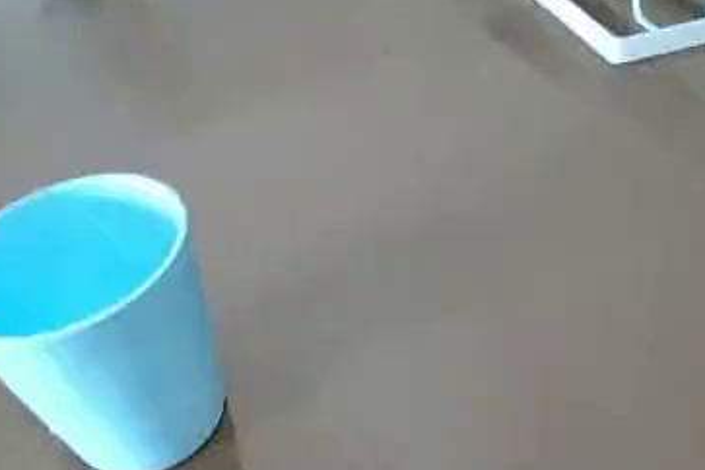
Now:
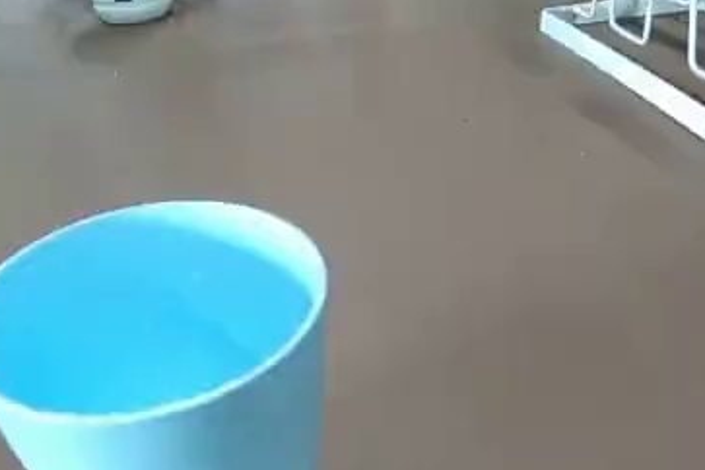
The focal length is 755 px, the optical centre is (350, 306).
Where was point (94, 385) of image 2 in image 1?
[52, 317]
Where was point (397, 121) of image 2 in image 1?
[325, 56]
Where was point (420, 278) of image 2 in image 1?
[329, 203]
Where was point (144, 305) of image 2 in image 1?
[80, 255]
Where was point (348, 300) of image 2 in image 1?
[269, 227]
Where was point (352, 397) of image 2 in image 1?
[265, 306]
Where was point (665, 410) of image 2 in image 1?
[506, 296]
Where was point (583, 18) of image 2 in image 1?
out of view
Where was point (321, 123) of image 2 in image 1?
[259, 65]
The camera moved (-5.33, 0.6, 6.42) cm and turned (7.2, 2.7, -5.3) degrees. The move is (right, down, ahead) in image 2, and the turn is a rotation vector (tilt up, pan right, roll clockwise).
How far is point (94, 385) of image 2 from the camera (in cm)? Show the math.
In image 1: (52, 317)
Lens distortion: small
With the camera's turn undone = (52, 317) rotated by (-7.2, -2.7, 5.3) degrees = (3, 383)
Disparity in x = 3 - 94 = -91 px
Pixels from centre = 3 - 350 = -347 px
Depth = (focal length * move right - pixels from centre * move ahead) / disparity = (755 * (-5.33) - (-347) * 6.42) / (-91) = (-4024.15 - (-2227.74)) / (-91) = -1796.41 / (-91) = 19.7 cm
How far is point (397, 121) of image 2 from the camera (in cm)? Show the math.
In image 1: (325, 56)
Lens distortion: small
With the camera's turn undone = (325, 56) rotated by (-7.2, -2.7, 5.3) degrees = (309, 154)
Disparity in x = 309 - 397 = -88 px
Pixels from centre = 309 - 350 = -41 px
Depth = (focal length * move right - pixels from centre * move ahead) / disparity = (755 * (-5.33) - (-41) * 6.42) / (-88) = (-4024.15 - (-263.22)) / (-88) = -3760.93 / (-88) = 42.7 cm
